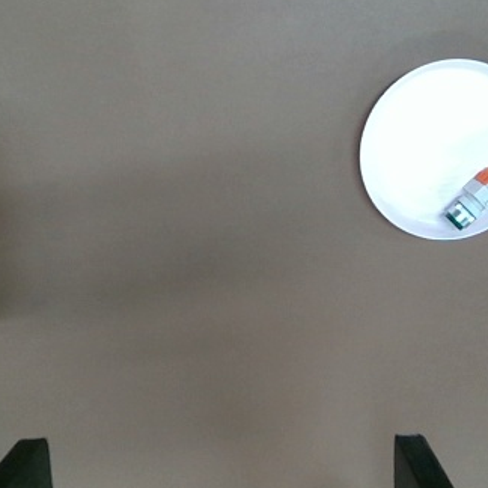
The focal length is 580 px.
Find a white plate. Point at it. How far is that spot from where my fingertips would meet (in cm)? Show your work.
Where the fingertips would meet: pixel (222, 447), depth ≈ 16.4 cm
White plate: pixel (423, 128), depth ≈ 59.7 cm
Ahead = object depth - fingertip depth = 59.7 - 16.4 = 43.3 cm
Right of the fingertips ≈ 17.8 cm
Down from the fingertips ≈ -16.9 cm
Straight-line distance = √(ahead² + right² + down²) = √(43.3² + 17.8² + (-16.9)²) = 49.8 cm
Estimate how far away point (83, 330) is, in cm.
67.1
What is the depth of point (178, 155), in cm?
61.4
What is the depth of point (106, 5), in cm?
57.5
